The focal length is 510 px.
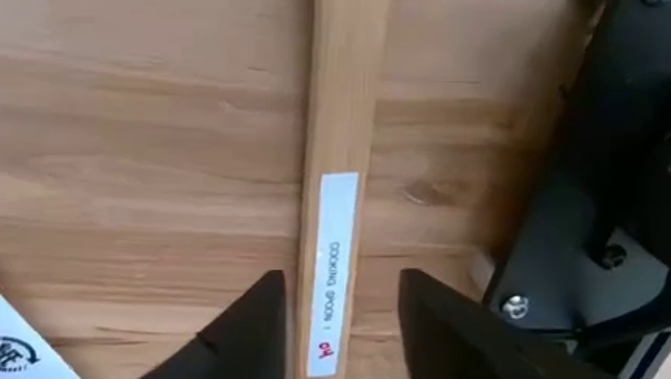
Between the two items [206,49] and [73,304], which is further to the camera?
[73,304]

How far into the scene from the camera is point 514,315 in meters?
0.18

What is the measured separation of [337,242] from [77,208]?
87 mm

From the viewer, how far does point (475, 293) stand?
210 mm

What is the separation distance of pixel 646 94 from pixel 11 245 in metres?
0.20

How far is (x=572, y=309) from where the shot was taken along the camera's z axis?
185 millimetres

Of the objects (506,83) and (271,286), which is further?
(506,83)

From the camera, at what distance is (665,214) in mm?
136

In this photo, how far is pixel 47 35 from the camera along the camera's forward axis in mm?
130

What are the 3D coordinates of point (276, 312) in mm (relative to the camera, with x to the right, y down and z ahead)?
(-10, 21, 84)

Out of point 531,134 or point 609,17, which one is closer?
point 609,17

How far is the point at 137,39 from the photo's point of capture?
0.14 m

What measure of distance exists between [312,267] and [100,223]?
73mm

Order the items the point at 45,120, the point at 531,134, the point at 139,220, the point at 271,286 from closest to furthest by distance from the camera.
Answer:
1. the point at 271,286
2. the point at 45,120
3. the point at 139,220
4. the point at 531,134

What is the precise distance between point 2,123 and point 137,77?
4.1cm

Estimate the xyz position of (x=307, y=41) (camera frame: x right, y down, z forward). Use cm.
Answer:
(-0.9, -4.3, 14.8)

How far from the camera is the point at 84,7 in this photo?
129 millimetres

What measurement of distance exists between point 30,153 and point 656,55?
0.18 metres

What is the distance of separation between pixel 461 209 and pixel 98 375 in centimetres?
15.1

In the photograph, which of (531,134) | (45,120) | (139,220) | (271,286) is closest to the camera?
(271,286)

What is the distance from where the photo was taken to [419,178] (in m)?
0.18

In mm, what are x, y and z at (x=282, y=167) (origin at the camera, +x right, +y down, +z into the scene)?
(-18, -7, 164)

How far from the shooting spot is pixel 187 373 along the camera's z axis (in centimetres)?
6.1
